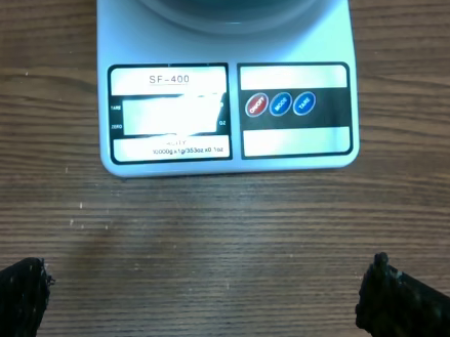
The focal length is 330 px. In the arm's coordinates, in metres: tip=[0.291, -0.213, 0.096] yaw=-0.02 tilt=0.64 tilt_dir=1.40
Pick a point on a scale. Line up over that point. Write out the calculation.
Scale: at (228, 80)
Spot straight below the gripper: (188, 248)
Gap right in the picture ≈ 0.019 m
Gap up in the picture ≈ 0.097 m
Picture right, in the arm's axes = (cos(yaw), sin(yaw)) = (cos(-0.02), sin(-0.02)) = (1.000, -0.020)
Picture up, in the arm's axes = (-sin(yaw), cos(yaw)) = (0.020, 1.000)
Move = gap right × picture right + gap up × picture up = 0.019 × (1.000, -0.020) + 0.097 × (0.020, 1.000) = (0.021, 0.097) m
New position = tip + move = (0.291, -0.213) + (0.021, 0.097) = (0.312, -0.116) m
Distance to move = √(0.021² + 0.097²) = 0.099 m
Lined up already (within 0.02 m)? 0.099 ≥ 0.02, so no
